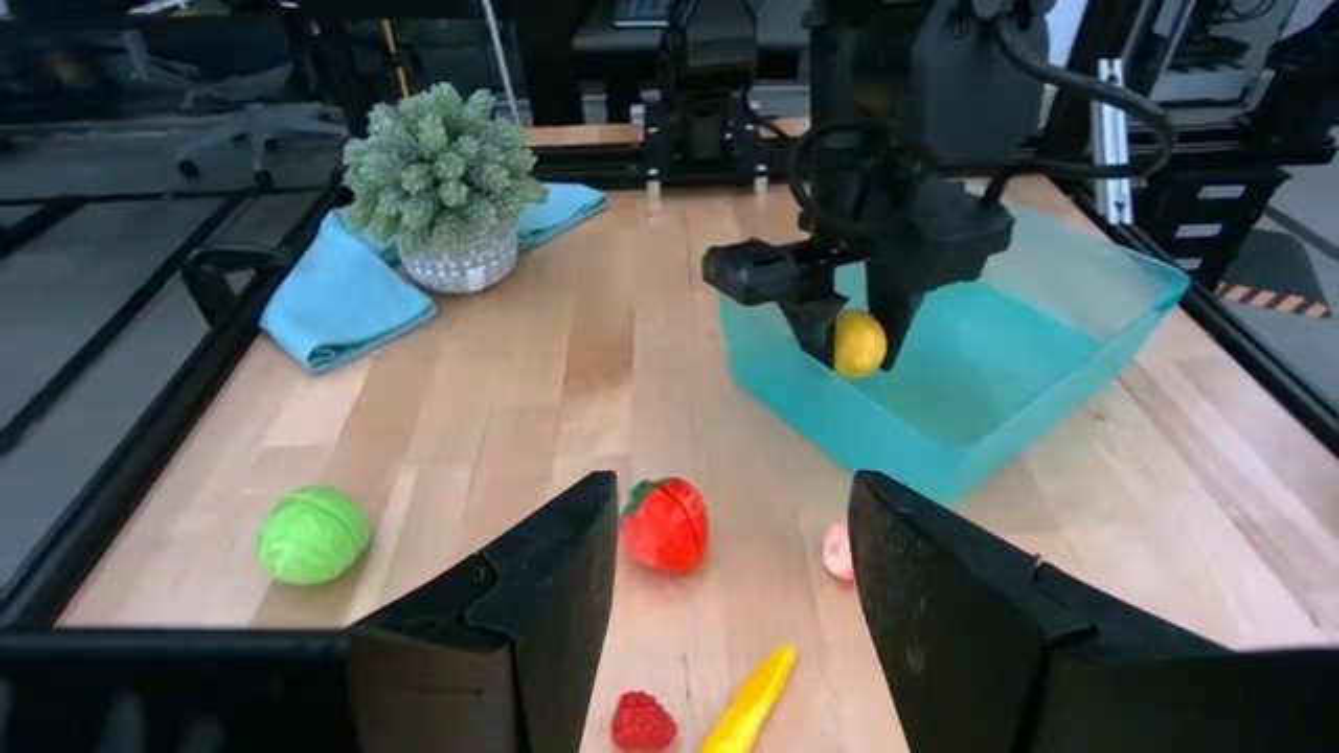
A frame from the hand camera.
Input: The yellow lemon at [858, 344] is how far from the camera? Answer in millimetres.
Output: 410mm
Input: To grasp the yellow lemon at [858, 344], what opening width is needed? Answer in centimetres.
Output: 3.2cm
